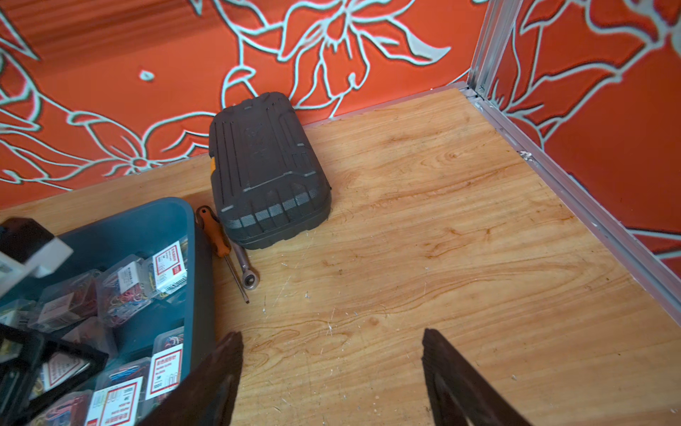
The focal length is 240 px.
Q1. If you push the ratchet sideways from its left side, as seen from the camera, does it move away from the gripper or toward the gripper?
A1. toward the gripper

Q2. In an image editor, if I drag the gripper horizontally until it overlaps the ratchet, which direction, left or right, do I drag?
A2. left

